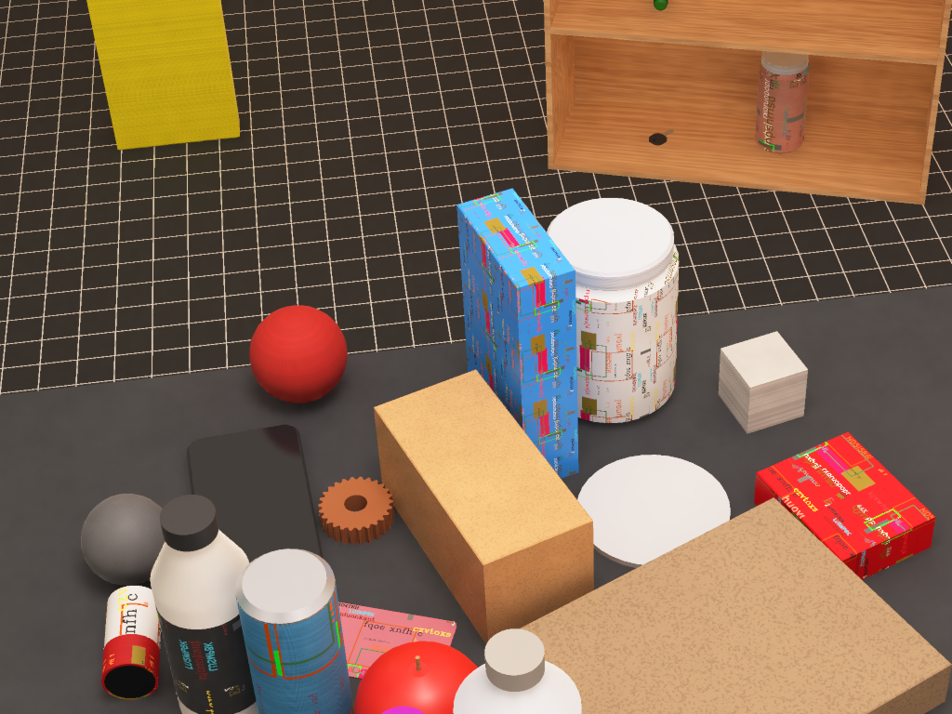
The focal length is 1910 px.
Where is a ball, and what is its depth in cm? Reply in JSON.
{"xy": [297, 354], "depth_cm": 126.6}
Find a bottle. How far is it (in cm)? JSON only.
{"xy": [202, 610], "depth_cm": 103.3}
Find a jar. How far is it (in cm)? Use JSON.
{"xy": [621, 306], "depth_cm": 120.7}
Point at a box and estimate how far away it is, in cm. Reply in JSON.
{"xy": [484, 504], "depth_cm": 112.7}
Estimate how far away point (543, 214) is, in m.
2.769
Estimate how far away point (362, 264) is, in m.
2.701
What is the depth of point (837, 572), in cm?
112.8
